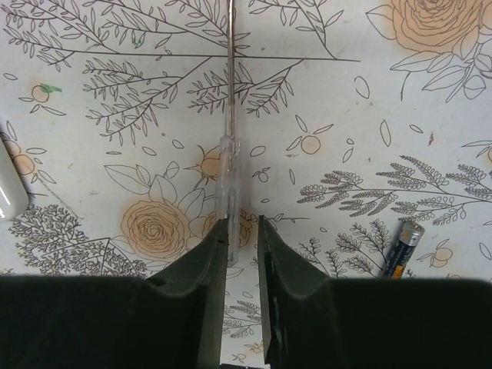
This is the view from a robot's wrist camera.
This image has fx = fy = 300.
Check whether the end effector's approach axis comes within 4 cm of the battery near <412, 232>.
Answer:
no
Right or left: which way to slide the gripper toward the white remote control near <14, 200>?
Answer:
From what I can see, left.
